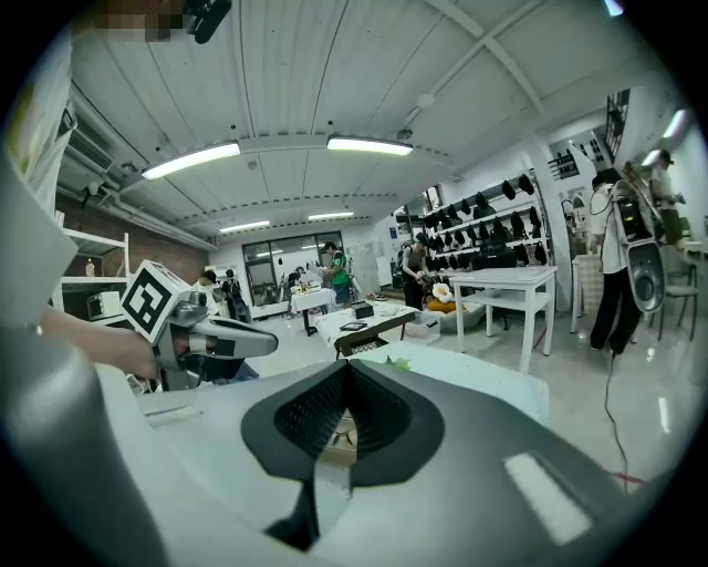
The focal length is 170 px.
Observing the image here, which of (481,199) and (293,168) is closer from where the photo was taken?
(481,199)

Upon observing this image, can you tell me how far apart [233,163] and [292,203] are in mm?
1753

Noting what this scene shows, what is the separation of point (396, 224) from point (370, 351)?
5.391 metres

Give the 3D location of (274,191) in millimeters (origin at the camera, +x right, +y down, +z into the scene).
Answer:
(-1571, -1784, 2994)

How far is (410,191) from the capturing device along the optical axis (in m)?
3.886

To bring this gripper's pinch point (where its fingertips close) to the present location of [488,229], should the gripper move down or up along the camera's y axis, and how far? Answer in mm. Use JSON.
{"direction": "up", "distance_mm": 766}

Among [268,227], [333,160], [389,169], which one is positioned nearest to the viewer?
[333,160]

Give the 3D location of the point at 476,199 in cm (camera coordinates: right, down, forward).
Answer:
(175.1, -111.9, 192.1)

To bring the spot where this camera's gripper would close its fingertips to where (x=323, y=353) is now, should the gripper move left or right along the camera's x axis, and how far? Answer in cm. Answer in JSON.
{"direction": "left", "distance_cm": 38.3}

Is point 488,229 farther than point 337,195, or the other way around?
point 337,195

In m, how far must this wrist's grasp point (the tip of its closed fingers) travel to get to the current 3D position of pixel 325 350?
2.357

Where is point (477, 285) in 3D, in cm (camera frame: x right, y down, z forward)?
(99.8, 4.9, 115.6)

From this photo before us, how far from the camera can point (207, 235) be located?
12.786 ft

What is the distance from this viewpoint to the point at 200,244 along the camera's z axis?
3552mm

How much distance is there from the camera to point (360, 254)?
5074 mm

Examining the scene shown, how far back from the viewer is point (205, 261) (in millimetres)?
4169

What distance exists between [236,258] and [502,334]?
6143 millimetres

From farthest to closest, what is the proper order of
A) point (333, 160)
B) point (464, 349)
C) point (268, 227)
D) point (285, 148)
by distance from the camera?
point (268, 227), point (333, 160), point (285, 148), point (464, 349)

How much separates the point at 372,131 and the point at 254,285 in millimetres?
4783

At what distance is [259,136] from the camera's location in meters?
1.549

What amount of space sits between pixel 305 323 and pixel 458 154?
4277 millimetres

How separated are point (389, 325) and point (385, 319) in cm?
4.7

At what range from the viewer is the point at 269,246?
4604 millimetres

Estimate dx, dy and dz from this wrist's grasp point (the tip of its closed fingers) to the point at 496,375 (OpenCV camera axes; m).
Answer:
(0.353, 0.181, 0.189)

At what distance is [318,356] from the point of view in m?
2.099

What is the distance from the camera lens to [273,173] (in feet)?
7.998

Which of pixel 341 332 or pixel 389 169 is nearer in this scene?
pixel 341 332
